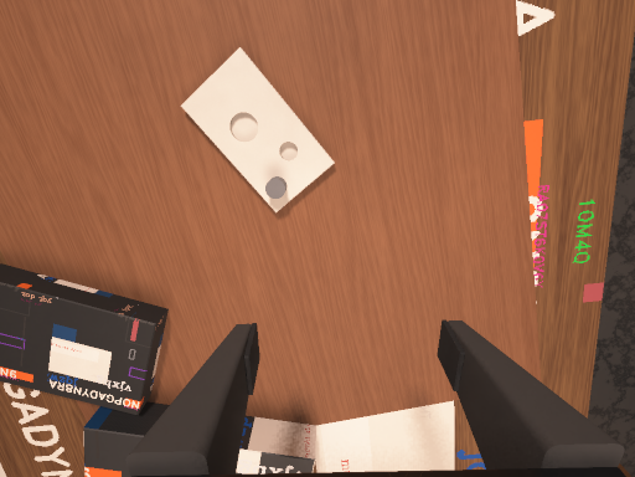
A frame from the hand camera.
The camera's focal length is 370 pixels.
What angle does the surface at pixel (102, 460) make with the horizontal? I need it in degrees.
0
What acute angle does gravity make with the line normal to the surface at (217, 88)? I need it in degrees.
0
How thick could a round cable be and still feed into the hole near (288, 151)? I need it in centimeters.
1.1
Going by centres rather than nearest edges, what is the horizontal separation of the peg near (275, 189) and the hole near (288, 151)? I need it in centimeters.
2.3
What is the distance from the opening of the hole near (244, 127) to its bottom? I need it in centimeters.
0.4
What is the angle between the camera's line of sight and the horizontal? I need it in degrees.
73
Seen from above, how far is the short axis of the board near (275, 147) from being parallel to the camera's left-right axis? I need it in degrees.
42
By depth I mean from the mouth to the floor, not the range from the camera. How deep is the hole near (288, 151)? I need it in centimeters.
0.6
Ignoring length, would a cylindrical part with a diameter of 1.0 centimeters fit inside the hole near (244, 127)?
Yes
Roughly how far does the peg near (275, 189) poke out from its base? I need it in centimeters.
1.1
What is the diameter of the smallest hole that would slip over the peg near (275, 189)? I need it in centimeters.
1.2
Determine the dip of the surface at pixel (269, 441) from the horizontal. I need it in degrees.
90
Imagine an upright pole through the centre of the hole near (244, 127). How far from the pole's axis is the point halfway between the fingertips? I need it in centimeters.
9.6
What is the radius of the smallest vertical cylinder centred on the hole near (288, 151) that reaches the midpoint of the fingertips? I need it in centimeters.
6.9
